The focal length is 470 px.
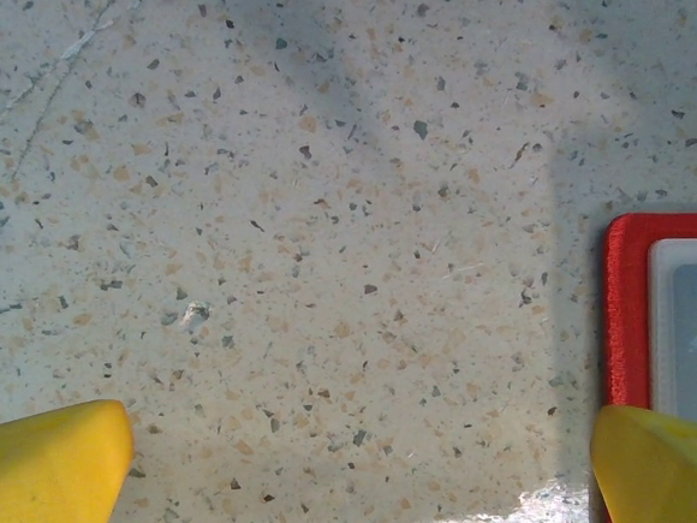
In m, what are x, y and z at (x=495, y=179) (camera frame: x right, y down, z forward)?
(0.035, -0.020, 0.112)

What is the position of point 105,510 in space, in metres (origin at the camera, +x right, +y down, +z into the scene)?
(-0.045, 0.046, 0.087)

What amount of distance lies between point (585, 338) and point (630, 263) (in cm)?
2.0

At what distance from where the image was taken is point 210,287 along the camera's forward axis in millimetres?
110

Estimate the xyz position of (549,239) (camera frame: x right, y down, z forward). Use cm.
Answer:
(4.8, -0.5, 11.2)

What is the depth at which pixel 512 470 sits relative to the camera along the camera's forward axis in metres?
0.111

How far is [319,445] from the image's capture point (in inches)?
4.34

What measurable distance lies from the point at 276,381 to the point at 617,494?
0.073 m

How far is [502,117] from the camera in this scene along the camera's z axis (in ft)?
0.366

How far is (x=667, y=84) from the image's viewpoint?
0.369ft

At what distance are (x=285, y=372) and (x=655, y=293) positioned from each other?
87 mm

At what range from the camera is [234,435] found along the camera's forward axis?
110mm

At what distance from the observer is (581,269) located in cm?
11.2

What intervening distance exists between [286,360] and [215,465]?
30 millimetres

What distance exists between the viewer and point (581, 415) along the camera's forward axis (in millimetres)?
112

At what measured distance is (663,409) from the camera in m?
0.104

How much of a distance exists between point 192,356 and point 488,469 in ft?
0.246

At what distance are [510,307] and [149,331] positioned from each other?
0.085m
